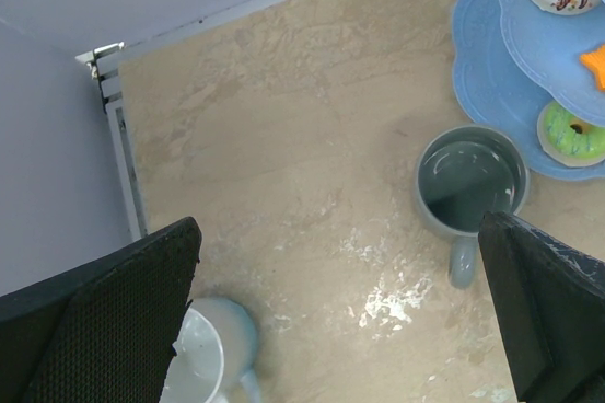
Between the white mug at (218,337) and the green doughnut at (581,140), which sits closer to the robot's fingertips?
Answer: white mug
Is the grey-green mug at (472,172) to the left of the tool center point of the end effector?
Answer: No
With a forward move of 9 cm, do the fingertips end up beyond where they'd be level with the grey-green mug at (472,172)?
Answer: No
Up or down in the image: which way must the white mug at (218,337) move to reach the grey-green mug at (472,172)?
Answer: up
